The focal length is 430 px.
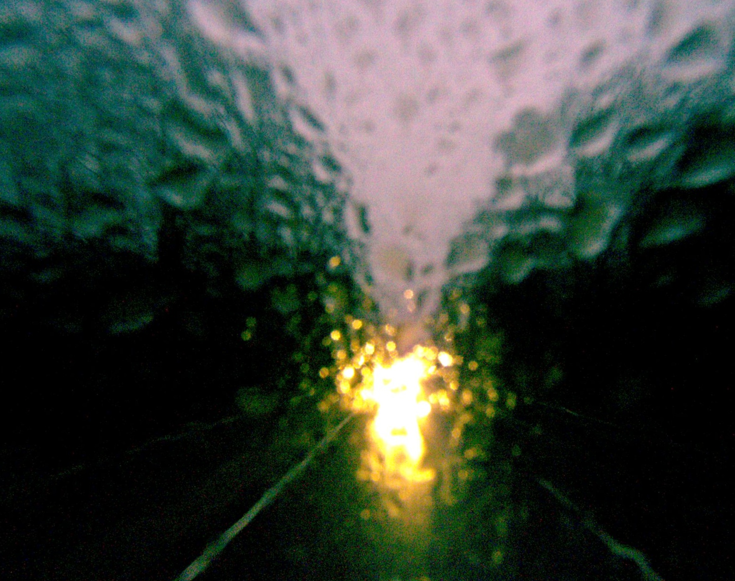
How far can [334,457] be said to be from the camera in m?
7.35

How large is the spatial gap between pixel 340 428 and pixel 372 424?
3.56 ft

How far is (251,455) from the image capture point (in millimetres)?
8375

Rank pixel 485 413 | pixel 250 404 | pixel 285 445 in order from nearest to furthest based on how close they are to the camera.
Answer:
pixel 285 445, pixel 485 413, pixel 250 404

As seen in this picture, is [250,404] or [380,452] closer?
[380,452]

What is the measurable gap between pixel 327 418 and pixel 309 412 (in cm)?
225

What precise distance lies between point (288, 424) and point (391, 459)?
6.28 metres

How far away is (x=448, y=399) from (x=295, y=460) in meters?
10.6

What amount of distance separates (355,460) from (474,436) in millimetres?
2716

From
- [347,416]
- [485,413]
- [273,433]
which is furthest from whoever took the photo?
[347,416]

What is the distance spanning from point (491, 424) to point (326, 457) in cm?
462

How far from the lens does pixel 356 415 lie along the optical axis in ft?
44.6

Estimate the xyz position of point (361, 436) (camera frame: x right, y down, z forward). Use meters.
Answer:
(-0.16, 3.28, 9.49)

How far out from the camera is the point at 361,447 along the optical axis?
8.19 meters

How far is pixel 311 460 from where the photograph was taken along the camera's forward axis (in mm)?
7373

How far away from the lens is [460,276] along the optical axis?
76921mm

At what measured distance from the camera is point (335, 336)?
58.3 metres

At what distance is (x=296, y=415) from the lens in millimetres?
14662

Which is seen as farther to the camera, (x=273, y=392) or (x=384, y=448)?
(x=273, y=392)

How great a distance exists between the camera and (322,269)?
42500mm

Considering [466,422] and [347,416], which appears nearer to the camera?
[466,422]

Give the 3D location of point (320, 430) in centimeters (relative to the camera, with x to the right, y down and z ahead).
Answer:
(-128, 367, 1118)

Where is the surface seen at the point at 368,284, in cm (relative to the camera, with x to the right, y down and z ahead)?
(13, -48, 4040)
